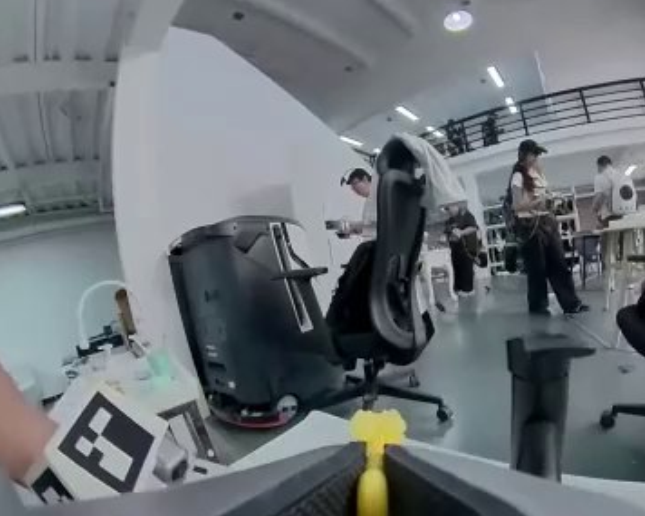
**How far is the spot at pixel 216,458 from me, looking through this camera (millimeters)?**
663 mm

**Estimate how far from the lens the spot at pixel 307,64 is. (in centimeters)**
581.0 cm

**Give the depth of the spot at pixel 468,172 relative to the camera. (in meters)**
5.283 m

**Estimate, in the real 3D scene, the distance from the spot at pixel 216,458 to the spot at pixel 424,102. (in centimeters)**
704.7 cm

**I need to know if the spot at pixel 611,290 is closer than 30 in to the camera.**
No

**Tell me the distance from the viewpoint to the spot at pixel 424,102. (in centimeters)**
569.2 cm

